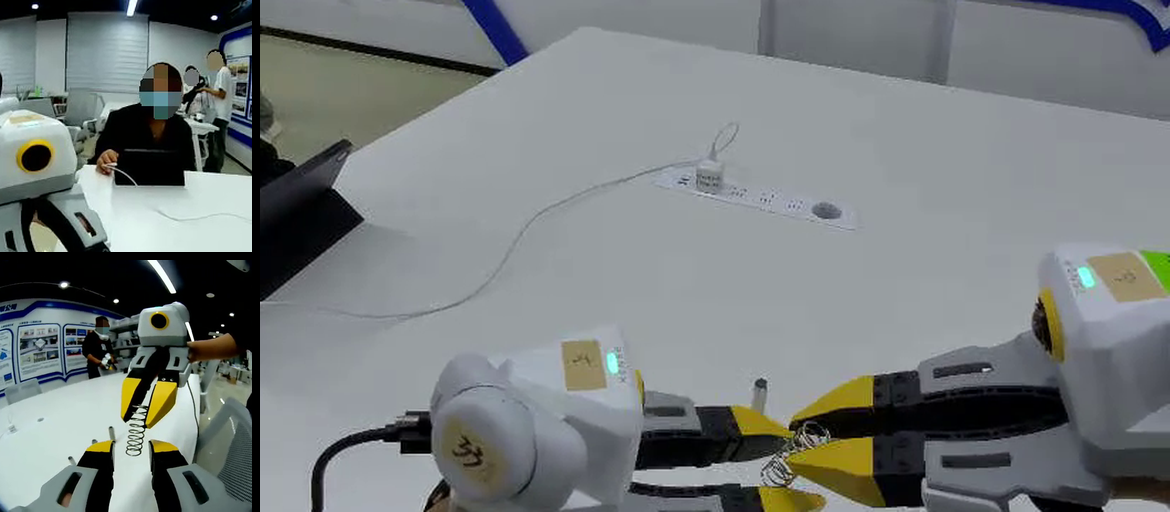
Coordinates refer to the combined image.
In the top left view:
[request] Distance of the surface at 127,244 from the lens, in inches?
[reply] 16.2
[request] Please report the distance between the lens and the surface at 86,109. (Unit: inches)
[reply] 132.2
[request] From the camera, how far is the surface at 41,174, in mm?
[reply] 165
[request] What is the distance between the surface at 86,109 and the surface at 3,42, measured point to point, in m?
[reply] 2.912
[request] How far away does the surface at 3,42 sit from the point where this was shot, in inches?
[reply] 176.7
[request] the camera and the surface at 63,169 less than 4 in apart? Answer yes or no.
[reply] No.
